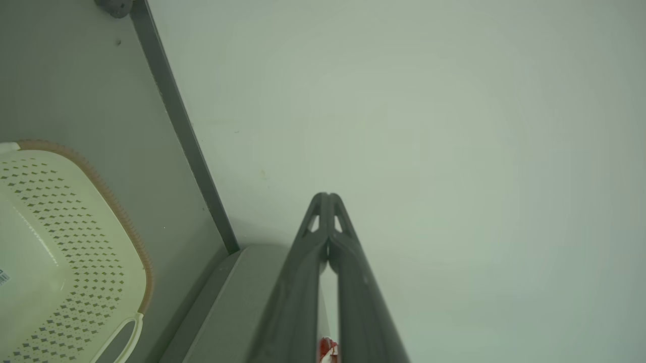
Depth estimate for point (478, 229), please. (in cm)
68.8 cm.
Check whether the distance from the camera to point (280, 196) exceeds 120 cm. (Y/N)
N
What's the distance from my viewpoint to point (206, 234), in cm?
Approximately 78.7 cm.
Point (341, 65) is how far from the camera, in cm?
Looks like 52.8 cm.
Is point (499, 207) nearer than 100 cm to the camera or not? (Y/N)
Y
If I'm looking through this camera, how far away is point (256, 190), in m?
I'd estimate 0.723 m.
